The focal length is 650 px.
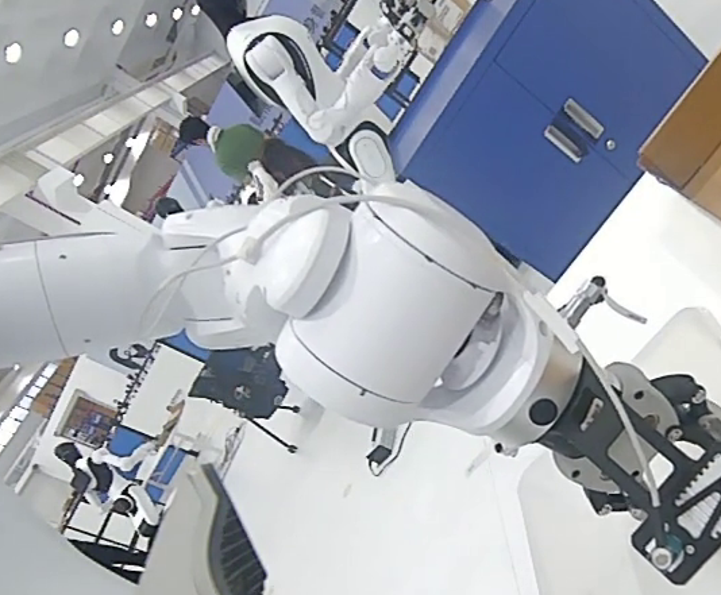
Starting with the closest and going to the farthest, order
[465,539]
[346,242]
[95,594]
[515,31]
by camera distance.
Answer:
[346,242] → [95,594] → [515,31] → [465,539]

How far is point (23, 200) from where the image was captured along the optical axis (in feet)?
21.32

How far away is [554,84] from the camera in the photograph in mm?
1390

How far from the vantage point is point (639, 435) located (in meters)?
0.28

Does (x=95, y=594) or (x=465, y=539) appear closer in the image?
(x=95, y=594)

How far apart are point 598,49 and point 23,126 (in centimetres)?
675.2

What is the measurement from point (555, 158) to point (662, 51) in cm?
33.7

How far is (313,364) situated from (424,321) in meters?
0.06

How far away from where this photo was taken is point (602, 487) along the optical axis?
32.5cm

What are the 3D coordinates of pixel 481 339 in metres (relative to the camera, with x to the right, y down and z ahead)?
(0.063, 0.019, 0.319)

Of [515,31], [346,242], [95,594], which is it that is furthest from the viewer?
[515,31]

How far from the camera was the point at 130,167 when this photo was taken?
7016mm

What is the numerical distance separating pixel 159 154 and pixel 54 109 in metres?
1.11

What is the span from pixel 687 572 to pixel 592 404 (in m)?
0.10

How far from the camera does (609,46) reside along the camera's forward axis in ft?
4.58

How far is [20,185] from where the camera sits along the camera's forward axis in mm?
6570

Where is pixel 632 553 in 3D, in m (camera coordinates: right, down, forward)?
(0.210, 0.193, 0.443)

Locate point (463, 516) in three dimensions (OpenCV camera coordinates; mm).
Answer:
(355, 716, 2069)

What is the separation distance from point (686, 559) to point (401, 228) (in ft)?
0.64

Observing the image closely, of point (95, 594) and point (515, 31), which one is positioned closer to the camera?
point (95, 594)

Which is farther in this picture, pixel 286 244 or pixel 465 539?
pixel 465 539

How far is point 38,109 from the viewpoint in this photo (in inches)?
284.19

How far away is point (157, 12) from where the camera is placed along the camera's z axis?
24.311 ft
